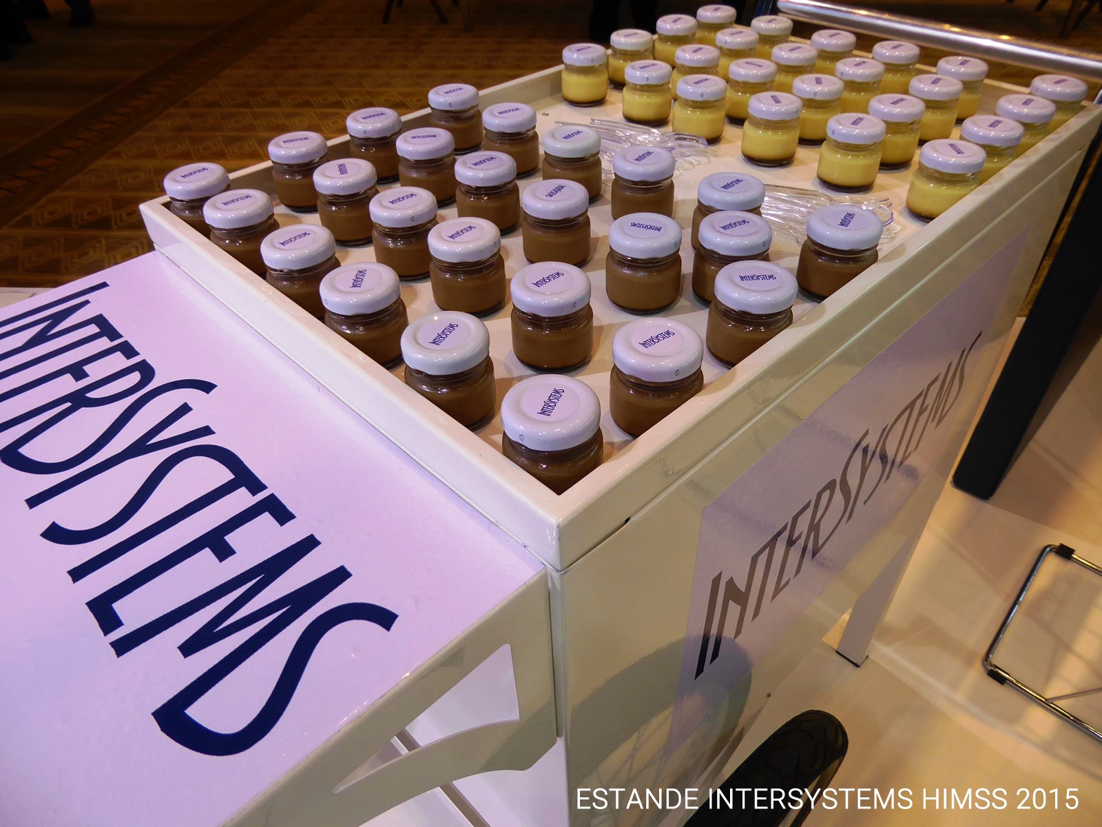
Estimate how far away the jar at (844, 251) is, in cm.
52.9
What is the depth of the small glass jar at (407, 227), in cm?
56.0
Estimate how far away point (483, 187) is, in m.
0.576
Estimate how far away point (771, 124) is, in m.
0.684
